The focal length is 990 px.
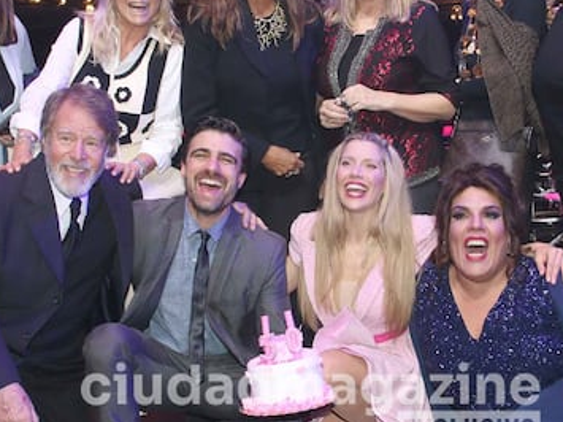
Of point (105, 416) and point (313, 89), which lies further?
point (313, 89)

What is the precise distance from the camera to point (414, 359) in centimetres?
291

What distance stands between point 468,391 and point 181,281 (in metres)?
0.93

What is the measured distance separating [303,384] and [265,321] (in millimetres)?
278

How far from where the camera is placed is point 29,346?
9.47ft

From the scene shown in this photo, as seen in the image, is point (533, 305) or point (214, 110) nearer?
point (533, 305)

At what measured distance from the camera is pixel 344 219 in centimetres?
299

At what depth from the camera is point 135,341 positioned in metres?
2.88

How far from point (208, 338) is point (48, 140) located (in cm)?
76

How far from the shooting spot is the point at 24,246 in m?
2.81

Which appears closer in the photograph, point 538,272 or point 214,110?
point 538,272

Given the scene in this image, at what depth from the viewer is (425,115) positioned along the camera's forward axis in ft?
10.3

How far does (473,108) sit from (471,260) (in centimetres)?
71

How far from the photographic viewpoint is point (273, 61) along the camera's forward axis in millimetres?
3232

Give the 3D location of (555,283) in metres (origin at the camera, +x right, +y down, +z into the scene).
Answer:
(0.74, 0.19, 2.62)

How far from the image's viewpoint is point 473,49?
3.23 metres

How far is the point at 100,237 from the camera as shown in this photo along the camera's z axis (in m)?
2.92

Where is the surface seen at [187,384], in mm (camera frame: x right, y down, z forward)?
(-277, 516, 2949)

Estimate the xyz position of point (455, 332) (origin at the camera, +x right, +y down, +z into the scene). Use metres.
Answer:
(0.49, 0.34, 2.75)

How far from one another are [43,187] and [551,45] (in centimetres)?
156

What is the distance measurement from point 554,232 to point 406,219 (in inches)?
200
